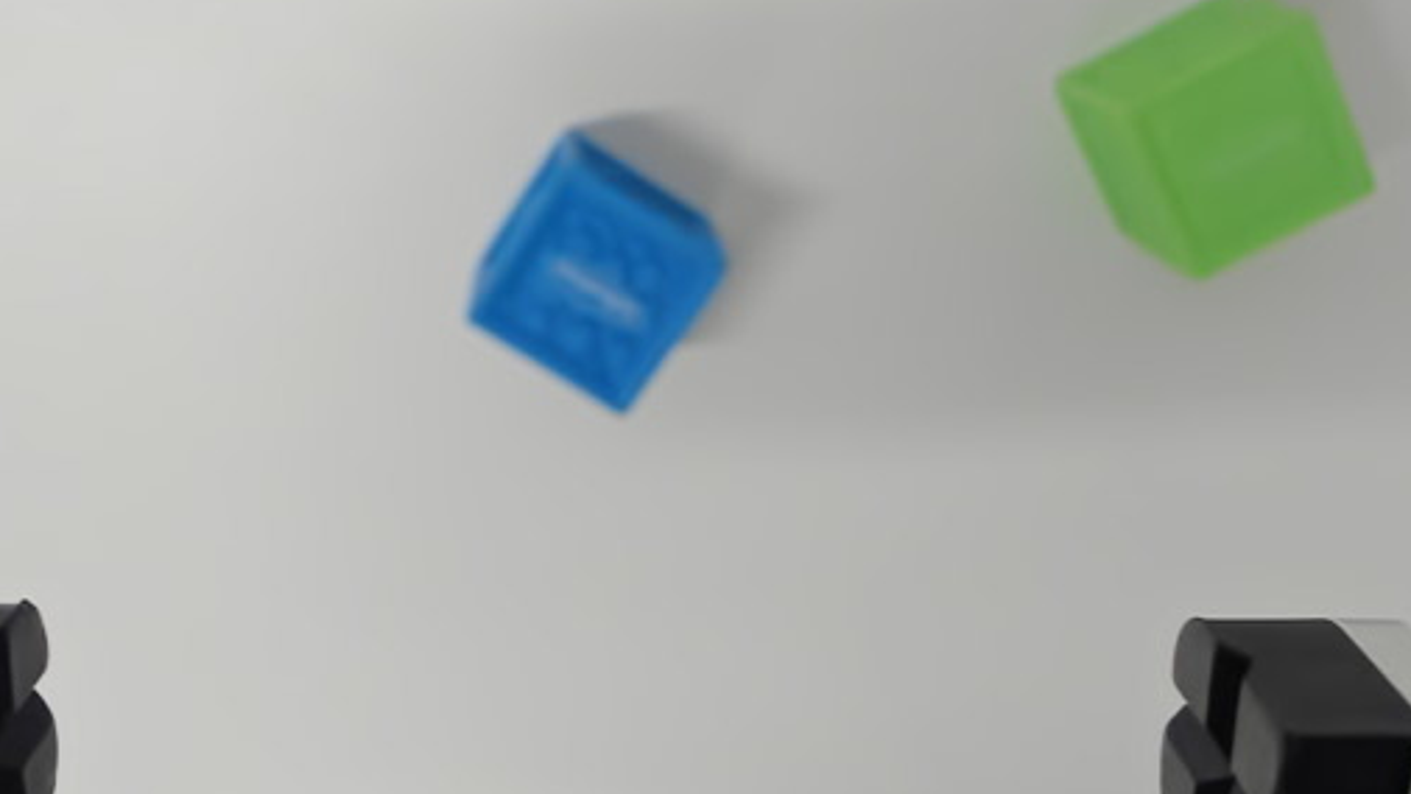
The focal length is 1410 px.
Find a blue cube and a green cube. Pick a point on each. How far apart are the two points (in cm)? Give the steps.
Blue cube: pixel (599, 272), depth ~ 38.7 cm
Green cube: pixel (1216, 130), depth ~ 37.8 cm
Difference in the image plane ~ 16.9 cm
Depth difference = 38.7 - 37.8 = 0.9 cm
Total distance = sqrt(difference in the image plane**2 + depth difference**2) = sqrt(16.9**2 + 0.9**2) = 16.9 cm
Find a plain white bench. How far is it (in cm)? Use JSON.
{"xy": [146, 20], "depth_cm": 41.3}
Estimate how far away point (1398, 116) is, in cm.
43.1
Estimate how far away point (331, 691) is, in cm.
47.6
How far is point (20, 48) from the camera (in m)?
0.414
